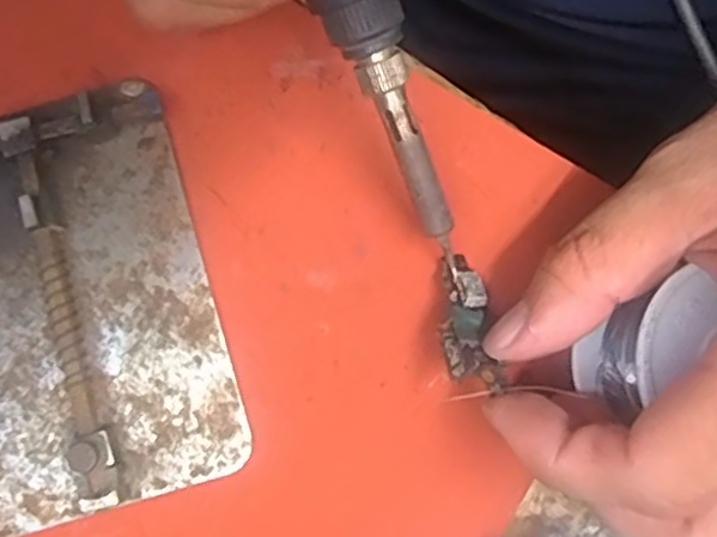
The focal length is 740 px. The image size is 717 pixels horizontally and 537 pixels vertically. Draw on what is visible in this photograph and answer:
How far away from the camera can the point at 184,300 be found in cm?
21.0

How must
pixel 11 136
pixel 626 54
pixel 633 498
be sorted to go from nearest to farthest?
pixel 633 498, pixel 11 136, pixel 626 54

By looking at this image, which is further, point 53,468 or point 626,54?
point 626,54

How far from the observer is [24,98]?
216 mm

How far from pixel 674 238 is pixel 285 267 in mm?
101

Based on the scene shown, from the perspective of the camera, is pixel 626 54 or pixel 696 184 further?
pixel 626 54

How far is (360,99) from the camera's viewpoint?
22.1 cm

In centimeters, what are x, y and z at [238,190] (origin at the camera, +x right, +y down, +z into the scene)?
(-3.5, -2.3, 21.6)

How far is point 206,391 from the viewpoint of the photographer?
207 mm

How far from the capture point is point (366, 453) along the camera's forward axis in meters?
0.210

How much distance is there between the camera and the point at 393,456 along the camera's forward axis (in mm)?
211

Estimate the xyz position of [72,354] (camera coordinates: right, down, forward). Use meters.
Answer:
(-0.078, 0.024, 0.198)

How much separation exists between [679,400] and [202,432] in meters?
0.120

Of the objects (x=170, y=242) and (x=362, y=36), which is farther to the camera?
(x=170, y=242)

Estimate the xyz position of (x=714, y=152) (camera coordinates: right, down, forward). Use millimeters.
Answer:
(82, -27, 178)

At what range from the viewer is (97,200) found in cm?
21.1

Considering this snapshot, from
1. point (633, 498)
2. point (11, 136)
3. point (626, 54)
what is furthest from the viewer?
point (626, 54)

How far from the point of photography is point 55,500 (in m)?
0.202

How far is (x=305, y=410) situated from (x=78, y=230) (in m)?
0.084

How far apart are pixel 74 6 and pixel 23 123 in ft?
0.152

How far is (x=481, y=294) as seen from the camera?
8.36 inches

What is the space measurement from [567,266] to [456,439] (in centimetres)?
6.0

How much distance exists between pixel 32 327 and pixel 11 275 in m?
0.016
